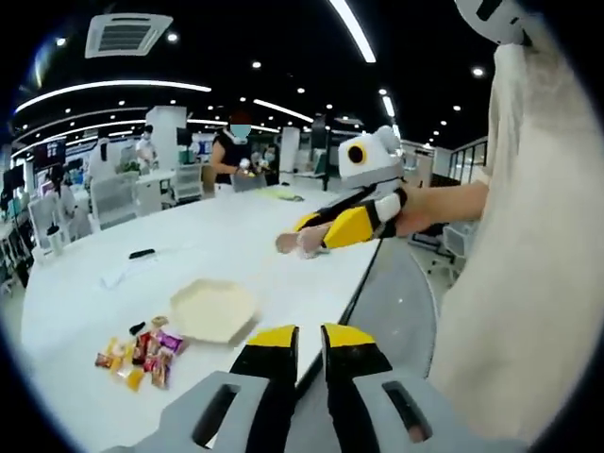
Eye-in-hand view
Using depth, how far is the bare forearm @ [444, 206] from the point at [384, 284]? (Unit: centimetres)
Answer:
Around 21.1 cm.
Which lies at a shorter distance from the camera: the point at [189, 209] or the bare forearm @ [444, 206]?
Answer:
the bare forearm @ [444, 206]
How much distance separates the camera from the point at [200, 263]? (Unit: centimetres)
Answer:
Around 59.4 cm.
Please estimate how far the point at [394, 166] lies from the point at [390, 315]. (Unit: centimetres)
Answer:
Roughly 24.8 cm in a straight line.
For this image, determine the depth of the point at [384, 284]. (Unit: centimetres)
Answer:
Estimated at 39.1 cm.
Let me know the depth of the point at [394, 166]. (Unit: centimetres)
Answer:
Around 21.3 cm.
